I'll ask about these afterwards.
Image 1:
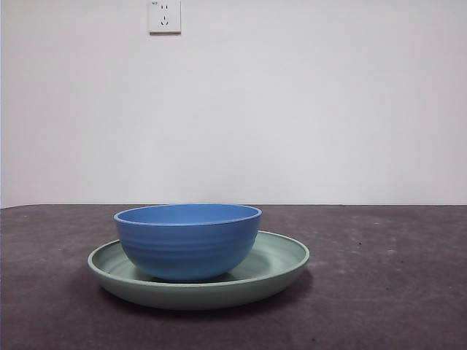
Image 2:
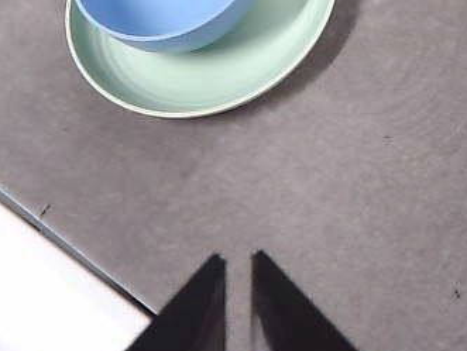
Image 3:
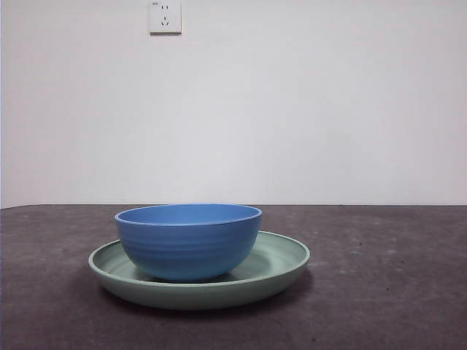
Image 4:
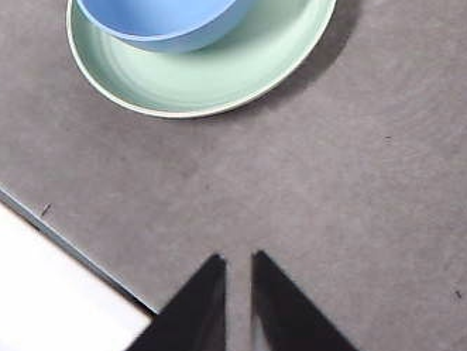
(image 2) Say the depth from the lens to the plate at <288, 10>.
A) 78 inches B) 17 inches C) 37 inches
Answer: B
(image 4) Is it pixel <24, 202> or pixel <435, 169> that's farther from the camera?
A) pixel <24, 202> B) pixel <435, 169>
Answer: A
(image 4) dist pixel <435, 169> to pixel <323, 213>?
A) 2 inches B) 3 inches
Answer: B
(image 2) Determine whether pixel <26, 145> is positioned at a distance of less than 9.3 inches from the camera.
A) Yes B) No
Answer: B
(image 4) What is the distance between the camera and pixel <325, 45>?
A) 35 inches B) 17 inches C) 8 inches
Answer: B
